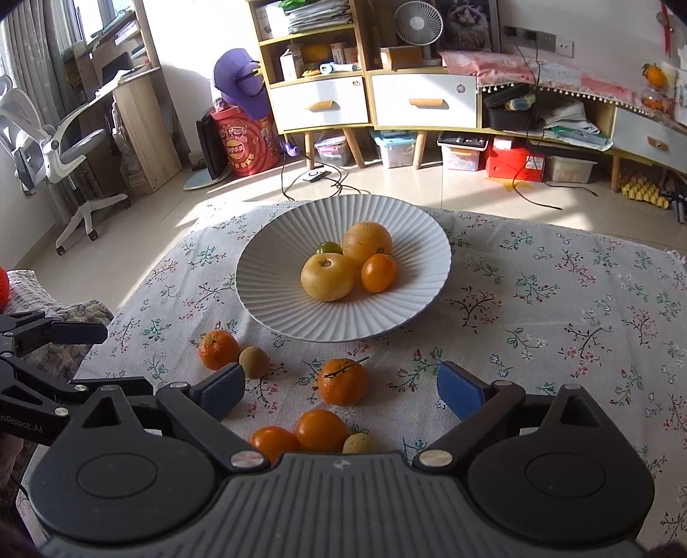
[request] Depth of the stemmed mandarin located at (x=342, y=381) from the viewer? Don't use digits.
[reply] twenty-two centimetres
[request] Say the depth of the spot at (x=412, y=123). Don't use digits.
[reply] ninety-nine centimetres
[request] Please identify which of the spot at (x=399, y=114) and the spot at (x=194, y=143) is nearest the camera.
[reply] the spot at (x=399, y=114)
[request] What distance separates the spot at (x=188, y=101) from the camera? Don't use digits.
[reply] one hundred thirty-eight centimetres
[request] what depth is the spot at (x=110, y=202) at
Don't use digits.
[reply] one hundred forty-four centimetres
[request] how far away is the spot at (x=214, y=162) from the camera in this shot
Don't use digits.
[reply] one hundred twenty-nine centimetres
